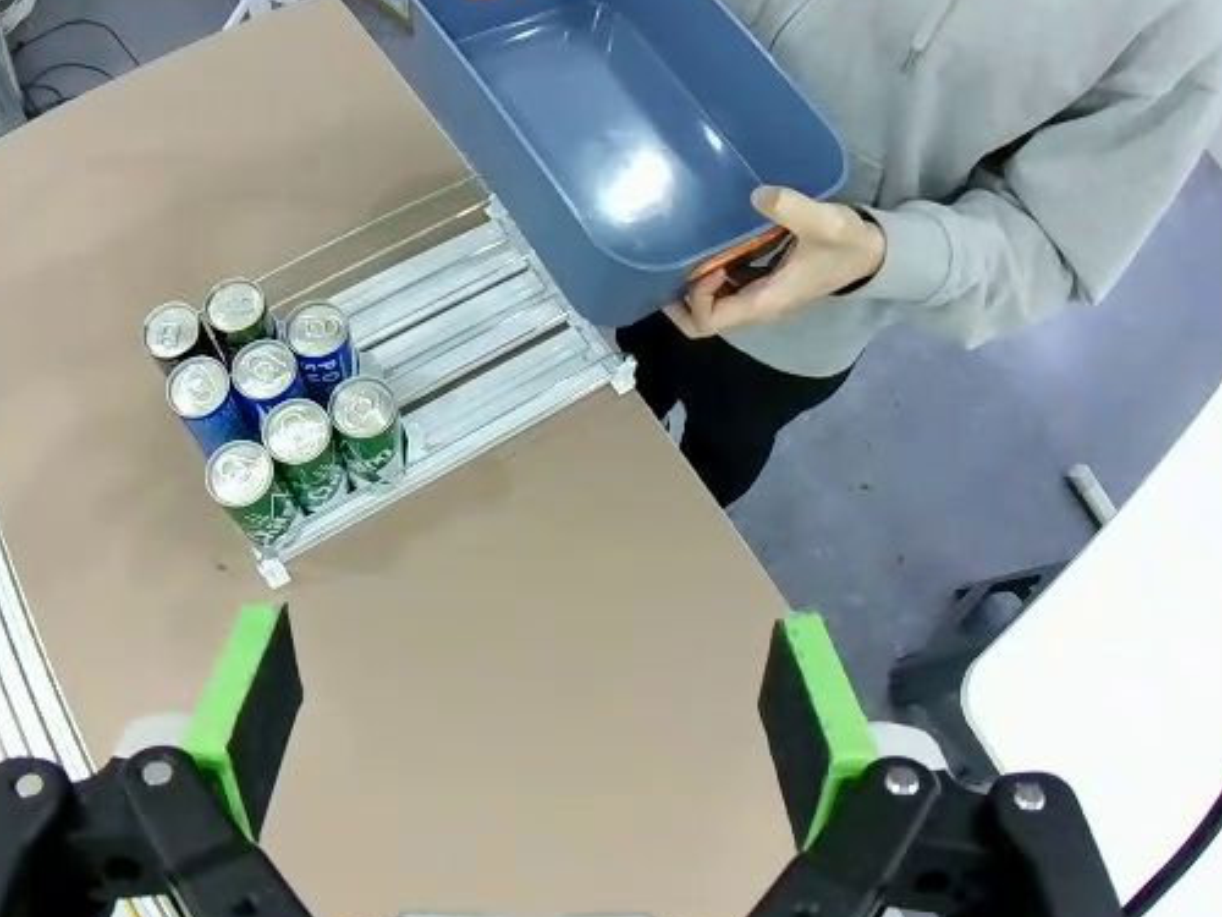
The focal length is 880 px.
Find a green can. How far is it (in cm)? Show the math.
Pixel: (301, 443)
Endpoints: (276, 468), (334, 442)
Span in the image = √((334 − 276)² + (468 − 442)²) = 64 px
Real span ≈ 4.8 cm
Depth = focal length × real span / span in the image = 880 × 4.8 / 64 = 66.0 cm
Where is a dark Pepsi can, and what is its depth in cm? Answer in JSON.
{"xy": [204, 402], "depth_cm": 64.3}
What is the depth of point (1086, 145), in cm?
51.4
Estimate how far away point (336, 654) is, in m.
0.706
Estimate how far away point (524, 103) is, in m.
0.645
